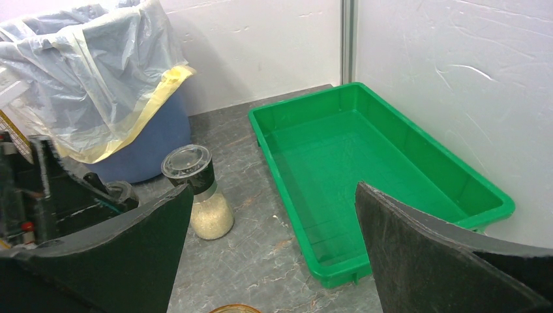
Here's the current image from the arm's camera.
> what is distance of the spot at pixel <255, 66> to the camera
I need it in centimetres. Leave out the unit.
67.7
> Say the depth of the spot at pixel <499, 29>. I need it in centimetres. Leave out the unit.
30.9
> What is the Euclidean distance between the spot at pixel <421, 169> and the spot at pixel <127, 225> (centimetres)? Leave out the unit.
45.5
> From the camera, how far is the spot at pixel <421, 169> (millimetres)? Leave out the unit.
447
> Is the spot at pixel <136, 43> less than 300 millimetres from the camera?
Nope
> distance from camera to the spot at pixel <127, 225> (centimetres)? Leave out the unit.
8.9
